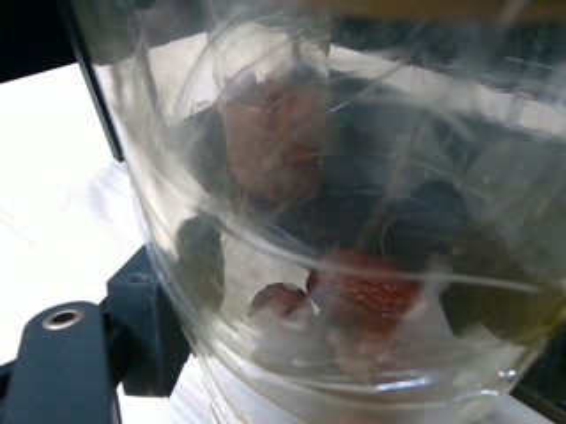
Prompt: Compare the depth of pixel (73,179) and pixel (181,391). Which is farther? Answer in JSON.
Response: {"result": "pixel (73,179)"}

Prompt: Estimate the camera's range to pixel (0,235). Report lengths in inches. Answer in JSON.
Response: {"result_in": 9}

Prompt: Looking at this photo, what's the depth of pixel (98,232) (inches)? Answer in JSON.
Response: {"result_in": 9}

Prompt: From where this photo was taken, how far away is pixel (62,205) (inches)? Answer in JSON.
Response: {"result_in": 10}

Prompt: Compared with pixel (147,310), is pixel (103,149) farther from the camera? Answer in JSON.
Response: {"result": true}

